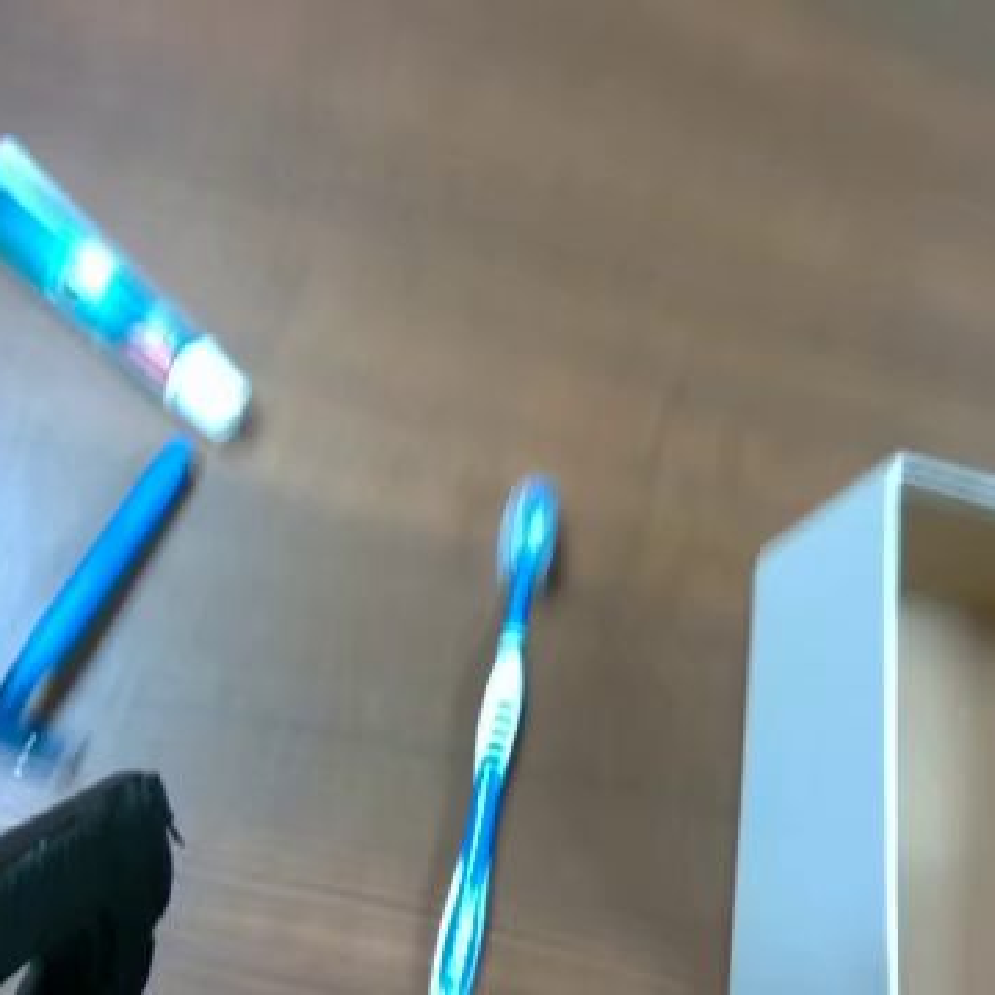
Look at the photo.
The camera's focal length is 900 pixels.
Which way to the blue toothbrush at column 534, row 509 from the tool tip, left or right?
Left, as far as I can tell.
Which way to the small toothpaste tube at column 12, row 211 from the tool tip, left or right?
Left, as far as I can tell.
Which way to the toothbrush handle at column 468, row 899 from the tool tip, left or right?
Left, as far as I can tell.
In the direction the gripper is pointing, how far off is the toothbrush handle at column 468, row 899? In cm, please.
Around 13 cm to go.
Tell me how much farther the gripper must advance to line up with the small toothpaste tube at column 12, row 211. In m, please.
About 0.27 m.
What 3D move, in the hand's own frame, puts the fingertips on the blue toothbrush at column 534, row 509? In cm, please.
It's 3 cm to the left, 8 cm down and 23 cm forward.
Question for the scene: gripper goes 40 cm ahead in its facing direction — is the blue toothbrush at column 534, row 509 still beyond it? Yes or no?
No.
